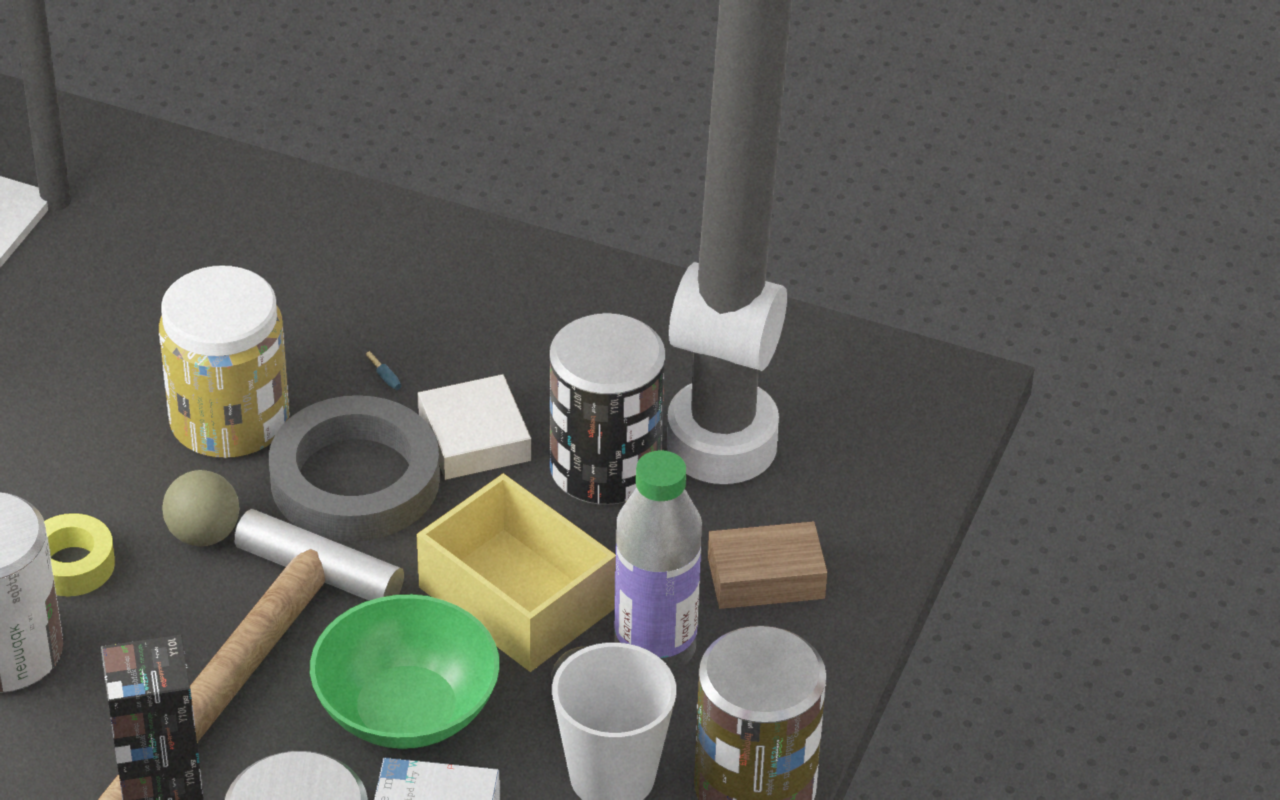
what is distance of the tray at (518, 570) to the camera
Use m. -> 2.14 meters
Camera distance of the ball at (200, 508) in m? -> 2.12 meters
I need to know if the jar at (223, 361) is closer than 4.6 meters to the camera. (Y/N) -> Y
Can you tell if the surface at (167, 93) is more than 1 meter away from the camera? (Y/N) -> Y
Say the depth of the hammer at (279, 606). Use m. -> 2.08 meters
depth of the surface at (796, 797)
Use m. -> 1.98 meters
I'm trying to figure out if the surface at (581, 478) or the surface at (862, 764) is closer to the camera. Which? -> the surface at (581, 478)
